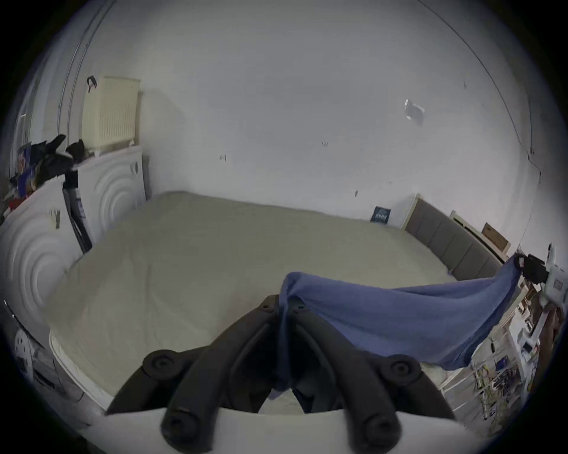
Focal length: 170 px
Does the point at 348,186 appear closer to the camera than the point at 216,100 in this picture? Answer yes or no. No.
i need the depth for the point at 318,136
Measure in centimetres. About 96.3 cm.
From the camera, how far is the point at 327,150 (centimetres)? About 100.7 cm.
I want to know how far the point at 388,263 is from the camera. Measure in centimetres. About 76.6 cm.
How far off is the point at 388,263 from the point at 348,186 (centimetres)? About 61.7 cm.
